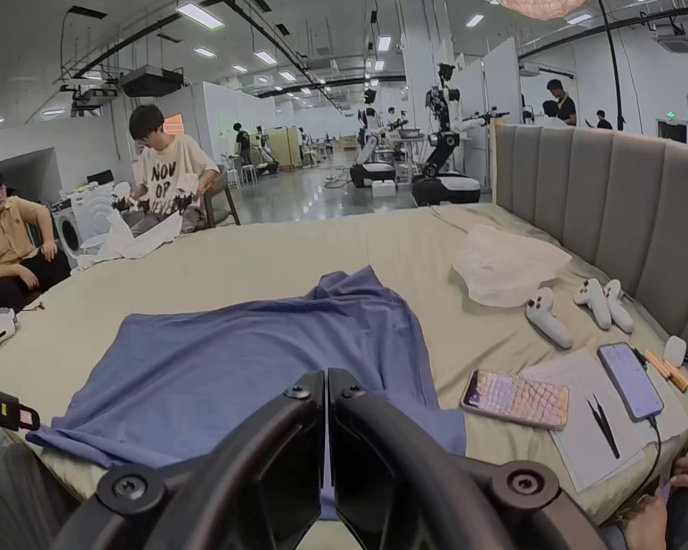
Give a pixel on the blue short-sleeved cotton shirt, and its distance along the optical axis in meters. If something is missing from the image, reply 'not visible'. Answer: x=245, y=364, 0.4 m
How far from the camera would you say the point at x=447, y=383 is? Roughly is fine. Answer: Approximately 0.4 m.
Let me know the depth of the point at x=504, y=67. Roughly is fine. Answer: Approximately 2.0 m.
